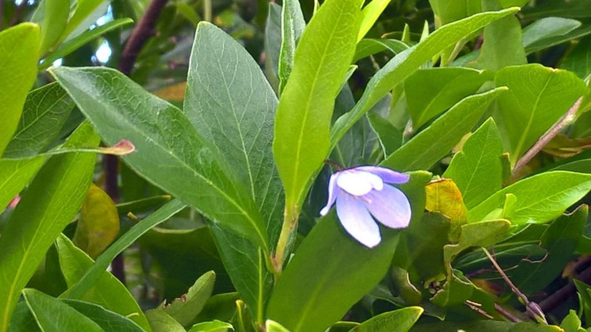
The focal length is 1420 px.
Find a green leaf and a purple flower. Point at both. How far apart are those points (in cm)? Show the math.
Green leaf: pixel (314, 92), depth ~ 19.1 cm
Purple flower: pixel (368, 201), depth ~ 20.0 cm
Difference in the image plane ~ 1.8 cm
Depth difference = 20.0 - 19.1 = 0.9 cm
Distance = sqrt(difference in the image plane**2 + depth difference**2) = sqrt(1.8**2 + 0.9**2) = 2.0 cm
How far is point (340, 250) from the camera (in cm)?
19.6
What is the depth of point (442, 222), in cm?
21.0
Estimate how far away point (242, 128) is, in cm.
20.6
